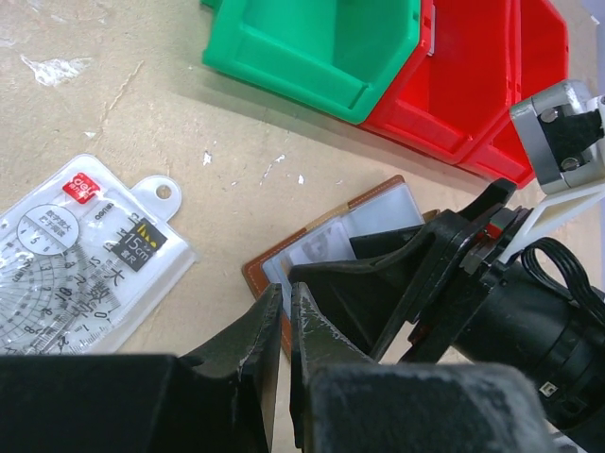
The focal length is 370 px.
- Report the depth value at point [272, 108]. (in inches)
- 10.3 in
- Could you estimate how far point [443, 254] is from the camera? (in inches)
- 5.9 in
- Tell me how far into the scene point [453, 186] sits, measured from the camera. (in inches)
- 15.0 in
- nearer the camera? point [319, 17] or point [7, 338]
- point [7, 338]
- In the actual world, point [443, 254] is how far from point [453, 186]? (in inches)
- 10.2 in
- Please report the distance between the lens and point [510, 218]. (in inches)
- 6.6 in
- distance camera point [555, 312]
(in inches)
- 6.3 in
